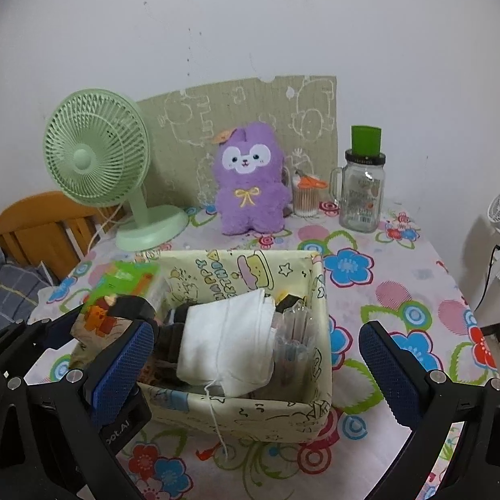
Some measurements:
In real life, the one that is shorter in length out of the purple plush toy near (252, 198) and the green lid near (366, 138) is the green lid.
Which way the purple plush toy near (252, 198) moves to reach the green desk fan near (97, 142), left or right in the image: left.
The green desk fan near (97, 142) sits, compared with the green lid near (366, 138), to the left in the photo.
